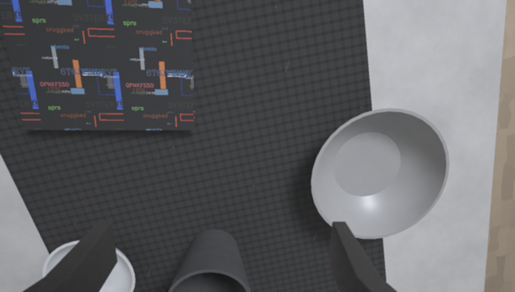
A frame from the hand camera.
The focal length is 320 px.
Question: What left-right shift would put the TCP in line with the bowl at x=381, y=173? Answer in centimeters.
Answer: Approximately 14.7 cm right.

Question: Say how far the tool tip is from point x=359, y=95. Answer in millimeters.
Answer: Looks like 256 mm.

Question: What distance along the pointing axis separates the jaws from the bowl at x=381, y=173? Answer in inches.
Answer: About 8.8 in along the axis.

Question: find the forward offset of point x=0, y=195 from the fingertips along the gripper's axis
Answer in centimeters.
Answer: I'd say 20.4 cm.

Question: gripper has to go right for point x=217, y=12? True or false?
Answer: false

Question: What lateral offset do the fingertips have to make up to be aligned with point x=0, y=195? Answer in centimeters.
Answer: Roughly 24.6 cm left for point x=0, y=195.

